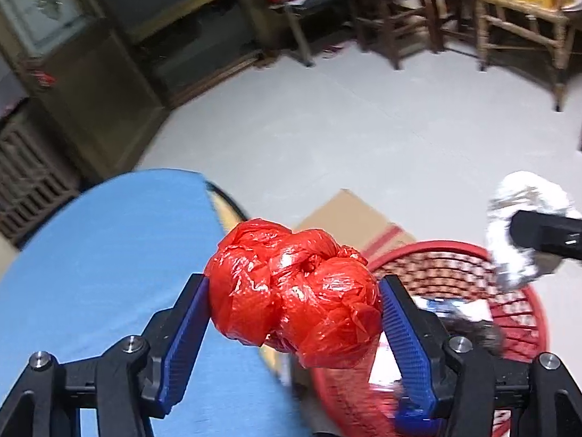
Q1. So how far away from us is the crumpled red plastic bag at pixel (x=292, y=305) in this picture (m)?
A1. Maybe 0.105 meters.

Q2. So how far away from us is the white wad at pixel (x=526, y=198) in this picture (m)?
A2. Maybe 0.139 meters.

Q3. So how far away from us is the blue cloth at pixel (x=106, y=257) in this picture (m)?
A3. Maybe 0.506 meters.

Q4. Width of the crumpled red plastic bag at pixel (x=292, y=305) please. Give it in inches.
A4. 2.6 inches, roughly.

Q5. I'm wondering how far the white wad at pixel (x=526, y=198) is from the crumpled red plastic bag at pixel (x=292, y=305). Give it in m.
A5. Just about 0.131 meters.

